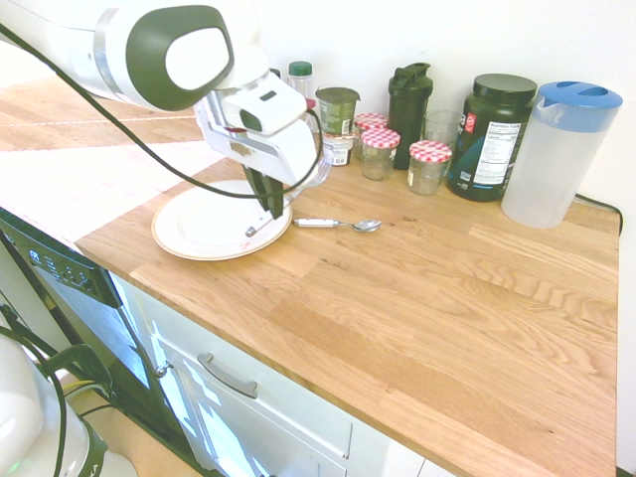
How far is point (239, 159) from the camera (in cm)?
54.2
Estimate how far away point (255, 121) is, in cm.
43.4
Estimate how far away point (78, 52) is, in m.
0.361
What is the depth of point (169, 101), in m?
0.346
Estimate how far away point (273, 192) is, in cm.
54.7
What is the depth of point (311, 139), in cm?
45.2
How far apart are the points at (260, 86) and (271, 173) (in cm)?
11.1
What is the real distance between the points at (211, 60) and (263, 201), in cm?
25.9
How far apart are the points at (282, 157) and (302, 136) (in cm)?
4.0
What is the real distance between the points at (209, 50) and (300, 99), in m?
0.125
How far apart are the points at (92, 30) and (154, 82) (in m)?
0.082
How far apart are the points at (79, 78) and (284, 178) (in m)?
0.234
